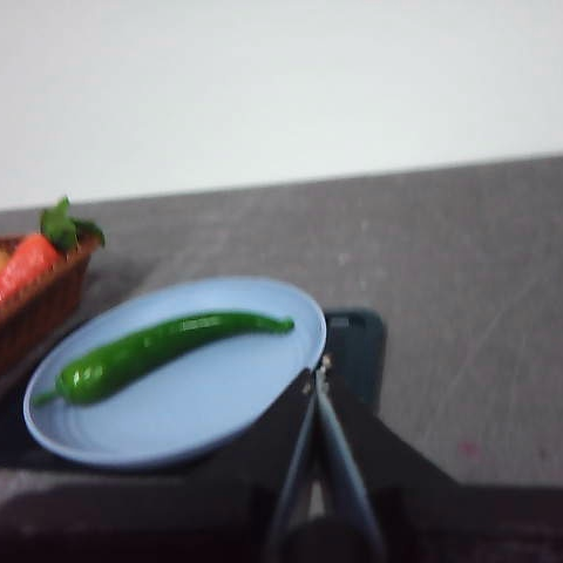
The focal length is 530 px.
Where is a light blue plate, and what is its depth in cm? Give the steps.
Pixel: (194, 404)
Opposite edges: (37, 441), (314, 302)
Size in the image = sqrt((314 - 37)^2 + (441 - 302)^2) = 310 px
Real size ≈ 19.3 cm
Distance = focal length * real size / size in the image = 530 * 19.3 / 310 = 33.0 cm
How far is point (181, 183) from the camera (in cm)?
81.7
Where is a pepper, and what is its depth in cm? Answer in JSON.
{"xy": [94, 375], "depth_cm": 35.1}
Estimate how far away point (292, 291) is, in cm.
40.6
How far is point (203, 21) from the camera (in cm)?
70.3
